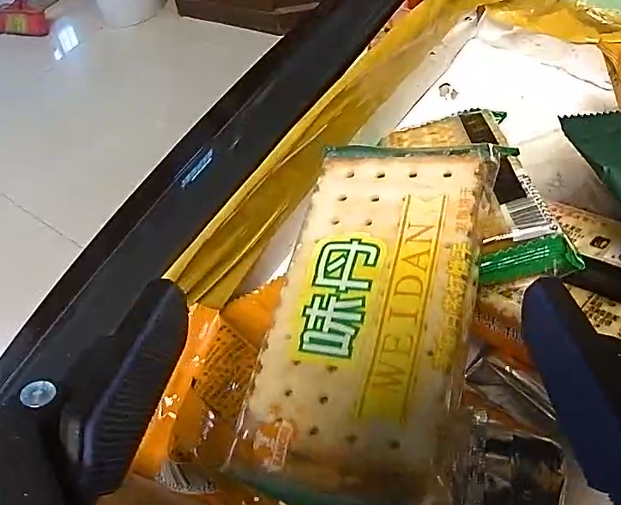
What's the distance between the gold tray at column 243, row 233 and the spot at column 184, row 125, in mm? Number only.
1269
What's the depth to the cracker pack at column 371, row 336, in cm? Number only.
12.0
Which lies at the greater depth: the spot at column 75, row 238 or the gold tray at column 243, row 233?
spot at column 75, row 238
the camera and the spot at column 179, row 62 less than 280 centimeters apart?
yes
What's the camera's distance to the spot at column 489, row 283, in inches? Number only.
5.7
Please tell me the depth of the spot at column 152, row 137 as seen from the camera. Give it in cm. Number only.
135.1
